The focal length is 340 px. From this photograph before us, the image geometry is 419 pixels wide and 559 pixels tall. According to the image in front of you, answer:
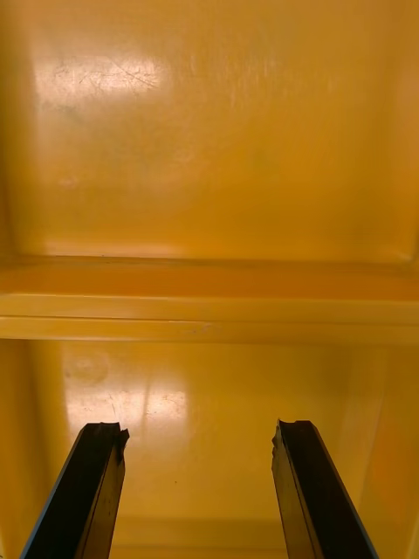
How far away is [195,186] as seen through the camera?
242 millimetres

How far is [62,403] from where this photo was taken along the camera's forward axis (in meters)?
0.297

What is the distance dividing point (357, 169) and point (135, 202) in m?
0.157

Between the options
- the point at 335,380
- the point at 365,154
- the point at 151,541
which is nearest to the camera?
the point at 365,154

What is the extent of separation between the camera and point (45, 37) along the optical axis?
0.710 feet

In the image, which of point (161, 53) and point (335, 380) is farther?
point (335, 380)

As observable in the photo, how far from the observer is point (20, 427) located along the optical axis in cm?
28.4

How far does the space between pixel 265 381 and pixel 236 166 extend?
0.175m

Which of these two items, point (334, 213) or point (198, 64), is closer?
point (198, 64)

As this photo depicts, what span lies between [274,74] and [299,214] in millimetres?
93

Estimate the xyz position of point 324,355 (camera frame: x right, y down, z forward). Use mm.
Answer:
(100, 69, 279)

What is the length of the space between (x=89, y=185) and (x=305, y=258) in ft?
0.542

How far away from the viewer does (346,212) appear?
9.67 inches

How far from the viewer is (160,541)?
13.51 inches

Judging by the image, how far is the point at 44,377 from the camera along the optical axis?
0.950 ft

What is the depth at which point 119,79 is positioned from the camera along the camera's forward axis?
22.3cm

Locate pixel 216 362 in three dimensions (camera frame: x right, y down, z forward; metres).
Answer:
(0.012, 0.076, 0.283)

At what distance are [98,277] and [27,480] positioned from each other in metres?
0.211

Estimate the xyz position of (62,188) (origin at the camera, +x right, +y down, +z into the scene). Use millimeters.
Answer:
(-99, -59, 244)

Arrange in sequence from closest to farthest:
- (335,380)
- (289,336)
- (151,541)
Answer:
(289,336) < (335,380) < (151,541)

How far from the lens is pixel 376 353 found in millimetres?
278

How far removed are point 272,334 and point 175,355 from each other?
0.105 meters

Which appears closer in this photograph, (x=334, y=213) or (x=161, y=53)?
(x=161, y=53)
